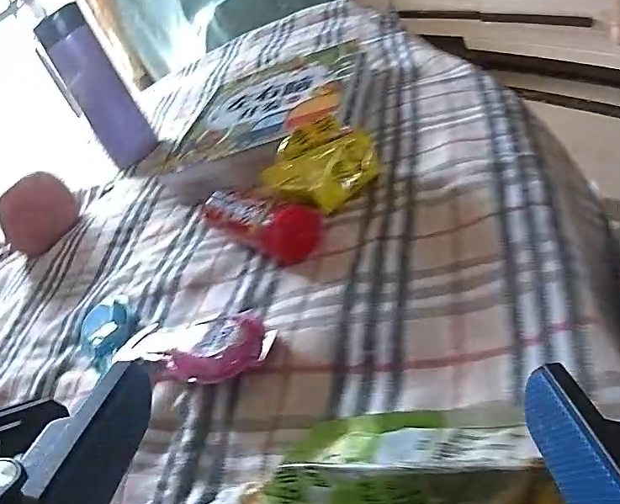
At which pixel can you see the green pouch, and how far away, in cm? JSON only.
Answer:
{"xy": [391, 496], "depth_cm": 14.4}

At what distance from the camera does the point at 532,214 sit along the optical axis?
0.741 ft

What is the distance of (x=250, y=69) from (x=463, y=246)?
0.44 metres

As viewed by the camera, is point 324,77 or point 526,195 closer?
point 526,195

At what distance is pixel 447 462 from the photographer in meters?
0.14

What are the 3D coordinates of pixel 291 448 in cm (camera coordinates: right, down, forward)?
(-0.8, 8.0, 20.1)

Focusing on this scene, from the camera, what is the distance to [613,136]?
38.26 inches

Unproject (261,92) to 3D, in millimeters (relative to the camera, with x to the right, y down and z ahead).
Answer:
(-45, -146, 457)

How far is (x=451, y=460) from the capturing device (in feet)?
0.45

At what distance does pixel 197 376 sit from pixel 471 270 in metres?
0.14

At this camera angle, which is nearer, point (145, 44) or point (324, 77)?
point (324, 77)

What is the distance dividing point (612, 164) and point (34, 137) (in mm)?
3609

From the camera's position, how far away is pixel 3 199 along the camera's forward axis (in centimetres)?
47.3

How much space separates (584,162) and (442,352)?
95.3cm

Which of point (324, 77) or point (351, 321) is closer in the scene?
point (351, 321)

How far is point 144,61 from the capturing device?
2191mm

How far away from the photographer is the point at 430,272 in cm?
23.6

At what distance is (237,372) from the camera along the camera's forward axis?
23.3 cm

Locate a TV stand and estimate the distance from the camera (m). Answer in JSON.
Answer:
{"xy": [617, 7], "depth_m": 0.880}
